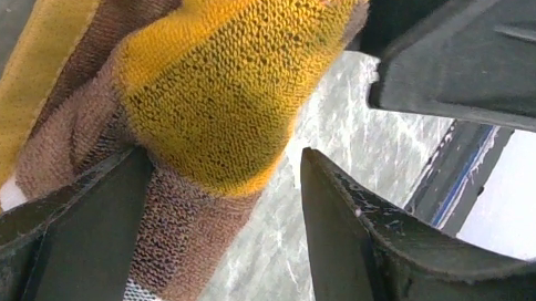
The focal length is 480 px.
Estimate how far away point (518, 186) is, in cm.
53.1
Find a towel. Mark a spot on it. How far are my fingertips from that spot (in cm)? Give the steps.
Where the fingertips would meet: at (219, 157), depth ≈ 14.9 cm
Towel: at (186, 34), depth ≈ 11.8 cm
Forward = object depth - fingertip depth = 11.8 - 14.9 = -3.1 cm
Right of the fingertips ≈ -0.7 cm
Down from the fingertips ≈ -3.4 cm
Total distance = sqrt(forward^2 + right^2 + down^2) = sqrt((-3.1)^2 + (-0.7)^2 + (-3.4)^2) = 4.7 cm
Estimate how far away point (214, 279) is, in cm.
22.8
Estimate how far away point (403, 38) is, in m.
0.111
